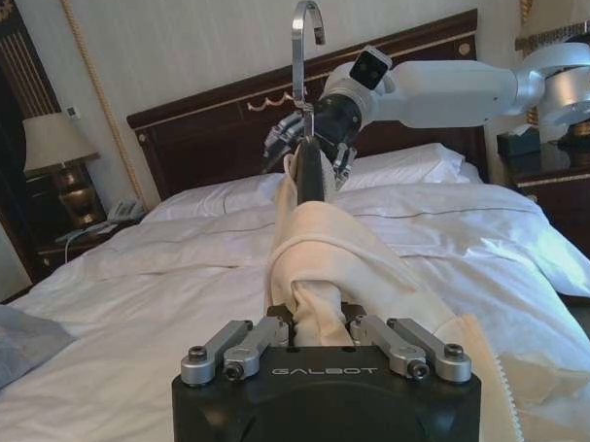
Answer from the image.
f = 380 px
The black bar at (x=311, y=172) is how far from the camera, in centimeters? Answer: Depth: 31.4 cm.
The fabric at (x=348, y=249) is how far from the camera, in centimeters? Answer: Depth: 21.4 cm.
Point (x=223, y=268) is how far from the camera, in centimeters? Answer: Depth: 116.9 cm.
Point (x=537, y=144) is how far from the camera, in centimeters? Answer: Depth: 156.3 cm.
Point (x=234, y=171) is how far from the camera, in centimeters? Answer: Depth: 227.2 cm.
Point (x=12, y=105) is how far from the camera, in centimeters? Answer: Depth: 303.4 cm.
